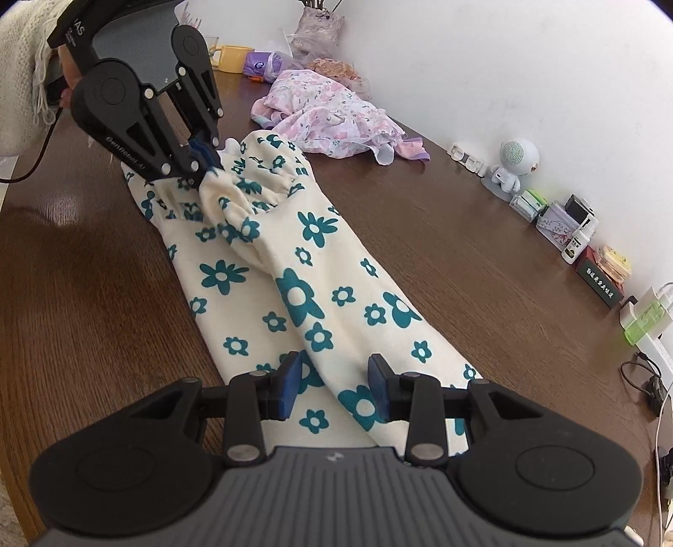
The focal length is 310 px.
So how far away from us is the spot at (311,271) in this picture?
18.3cm.

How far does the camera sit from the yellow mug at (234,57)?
64.6cm.

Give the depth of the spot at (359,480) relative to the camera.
4.8cm.

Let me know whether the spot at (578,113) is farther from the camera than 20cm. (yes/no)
Yes.

